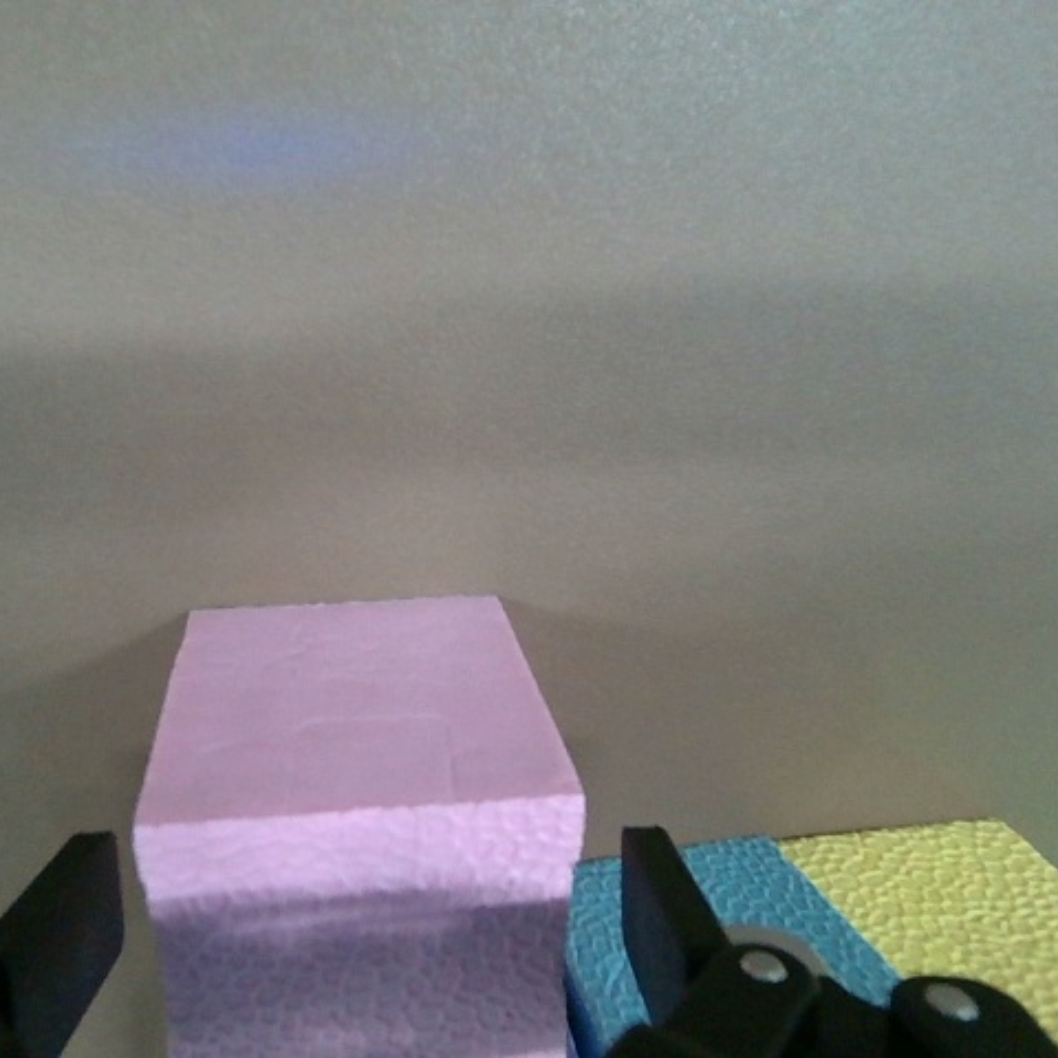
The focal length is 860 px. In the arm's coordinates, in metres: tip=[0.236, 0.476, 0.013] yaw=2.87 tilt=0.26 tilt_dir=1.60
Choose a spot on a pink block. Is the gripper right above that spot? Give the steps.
Pink block: pixel (360, 810)
Where the gripper would land: (374, 843)
Error right in the image ~ -0.001 m
Error up in the image ~ 0.041 m
Image right, in the arm's axes = (cos(yaw), sin(yaw)) = (cos(2.87), sin(2.87)) = (-0.963, 0.268)
Image up, in the arm's axes = (-sin(yaw), cos(yaw)) = (-0.268, -0.963)
Move = error right * image right + error up * image up = -0.001 * (-0.963, 0.268) + 0.041 * (-0.268, -0.963) = (-0.010, -0.040) m
Goal = tip + move = (0.236, 0.476) + (-0.010, -0.040) = (0.226, 0.436) m
Distance to move = sqrt((-0.010)**2 + (-0.040)**2) = 0.041 m
Lined up (within 0.02 m)? 0.041 >= 0.02, so no
